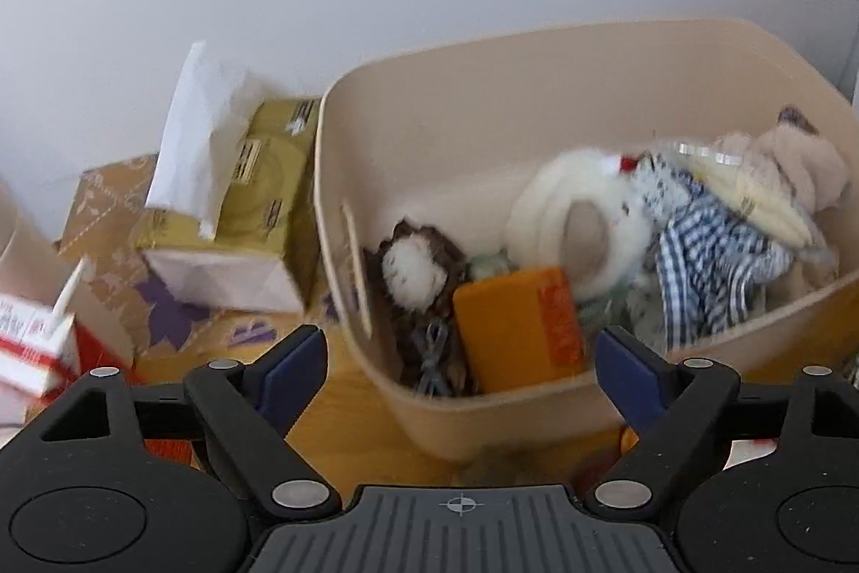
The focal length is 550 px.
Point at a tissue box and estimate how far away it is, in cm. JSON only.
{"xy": [258, 265], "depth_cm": 25.3}
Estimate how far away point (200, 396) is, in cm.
8.2
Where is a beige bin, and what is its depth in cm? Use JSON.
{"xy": [437, 135], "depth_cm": 30.4}
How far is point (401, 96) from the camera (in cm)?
27.8
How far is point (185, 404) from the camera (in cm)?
8.4
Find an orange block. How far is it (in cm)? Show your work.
Pixel: (515, 321)
Edges: (463, 344), (576, 315)
Apparent size = sqrt((576 - 463)**2 + (344 - 315)**2) = 117 px
Actual size ~ 5.0 cm
Depth = focal length * actual size / apparent size = 550 * 5.0 / 117 = 23.5 cm
